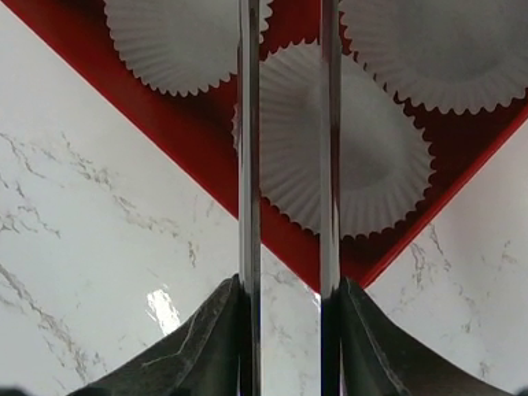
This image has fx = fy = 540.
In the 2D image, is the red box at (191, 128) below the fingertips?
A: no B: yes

A

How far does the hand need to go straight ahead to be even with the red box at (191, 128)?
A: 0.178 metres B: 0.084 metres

B

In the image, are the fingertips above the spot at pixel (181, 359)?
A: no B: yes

B

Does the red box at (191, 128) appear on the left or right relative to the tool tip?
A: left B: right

A

